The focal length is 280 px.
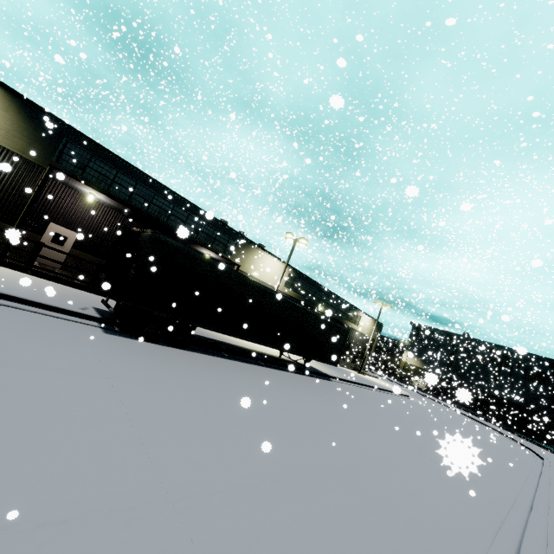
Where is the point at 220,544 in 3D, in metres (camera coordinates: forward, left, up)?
(3.08, 0.63, -2.98)

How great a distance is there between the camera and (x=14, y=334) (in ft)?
20.9

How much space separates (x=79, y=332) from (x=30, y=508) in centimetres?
673

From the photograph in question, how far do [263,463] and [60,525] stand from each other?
3305 millimetres

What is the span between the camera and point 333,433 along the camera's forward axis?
28.0 feet

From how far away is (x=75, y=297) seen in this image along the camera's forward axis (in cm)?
1185

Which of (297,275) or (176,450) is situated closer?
(176,450)

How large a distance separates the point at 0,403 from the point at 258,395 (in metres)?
6.68

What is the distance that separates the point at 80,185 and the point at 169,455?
1617 centimetres

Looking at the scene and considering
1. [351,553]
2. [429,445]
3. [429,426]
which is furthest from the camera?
[429,426]

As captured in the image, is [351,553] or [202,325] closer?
[351,553]

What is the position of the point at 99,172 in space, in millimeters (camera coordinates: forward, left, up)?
(16531, 10565, 6225)

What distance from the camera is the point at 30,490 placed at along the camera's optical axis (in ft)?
9.27

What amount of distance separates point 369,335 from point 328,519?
3894 centimetres

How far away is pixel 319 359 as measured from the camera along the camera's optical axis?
18.2 meters

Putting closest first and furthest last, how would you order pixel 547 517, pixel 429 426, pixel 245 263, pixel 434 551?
1. pixel 434 551
2. pixel 547 517
3. pixel 429 426
4. pixel 245 263

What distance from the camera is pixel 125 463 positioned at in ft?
12.3

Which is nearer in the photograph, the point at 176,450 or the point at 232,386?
the point at 176,450

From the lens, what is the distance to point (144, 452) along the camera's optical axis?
4.12 metres

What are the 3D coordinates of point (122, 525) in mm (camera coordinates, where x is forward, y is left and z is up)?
(2857, 1594, -2558)

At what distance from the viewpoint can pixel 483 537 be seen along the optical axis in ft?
18.7

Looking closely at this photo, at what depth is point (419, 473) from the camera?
800 cm

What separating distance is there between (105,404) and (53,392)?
0.83 meters
